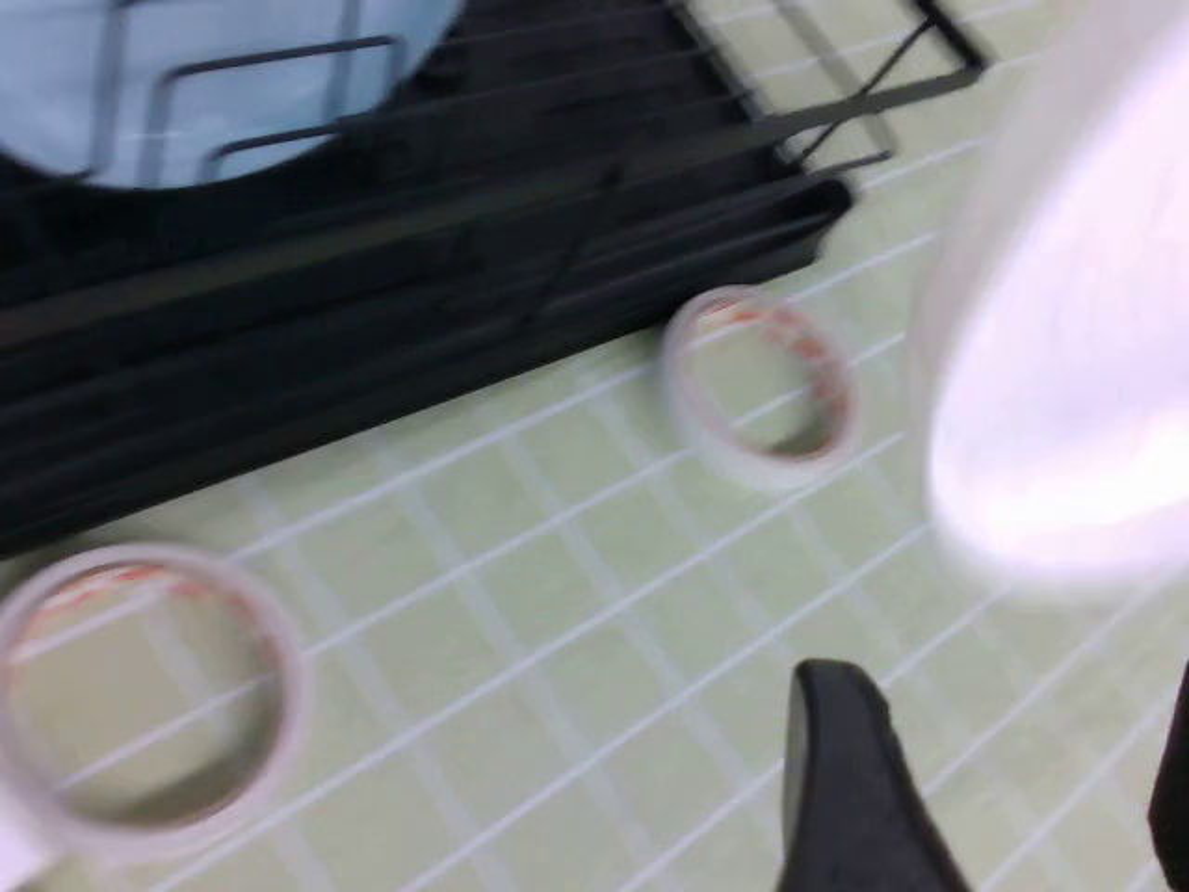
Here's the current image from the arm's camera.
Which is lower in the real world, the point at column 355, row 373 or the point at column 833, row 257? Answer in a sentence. Of the point at column 355, row 373 and the point at column 833, row 257, the point at column 833, row 257 is lower.
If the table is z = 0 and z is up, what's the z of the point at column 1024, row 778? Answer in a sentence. Relative to the table, the height of the point at column 1024, row 778 is 0.000 metres.
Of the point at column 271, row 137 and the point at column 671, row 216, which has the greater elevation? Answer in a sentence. Of the point at column 271, row 137 and the point at column 671, row 216, the point at column 271, row 137 is higher.
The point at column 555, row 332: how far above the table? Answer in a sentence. Measured up from the table, the point at column 555, row 332 is at 0.024 metres.
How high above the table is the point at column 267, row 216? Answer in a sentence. The point at column 267, row 216 is 0.018 metres above the table.
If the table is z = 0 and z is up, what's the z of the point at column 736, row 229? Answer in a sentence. Measured up from the table, the point at column 736, row 229 is at 0.020 metres.
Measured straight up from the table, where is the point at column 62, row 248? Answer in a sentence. Measured up from the table, the point at column 62, row 248 is at 0.021 metres.
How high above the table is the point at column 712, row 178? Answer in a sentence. The point at column 712, row 178 is 0.017 metres above the table.
